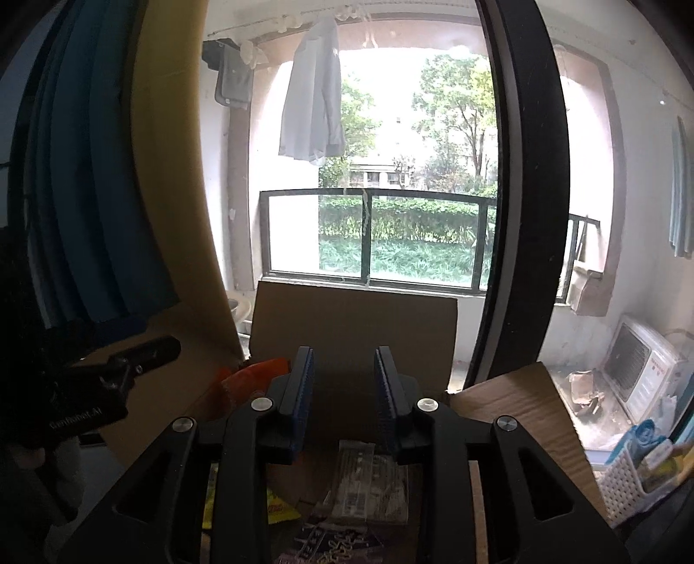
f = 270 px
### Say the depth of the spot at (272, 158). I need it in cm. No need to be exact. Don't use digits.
One hundred sixty-eight centimetres.

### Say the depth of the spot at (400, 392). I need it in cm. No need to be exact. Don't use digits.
Nine centimetres.

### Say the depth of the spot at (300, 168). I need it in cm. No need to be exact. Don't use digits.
One hundred sixty-nine centimetres.

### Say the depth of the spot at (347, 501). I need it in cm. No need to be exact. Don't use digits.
Twenty-two centimetres.

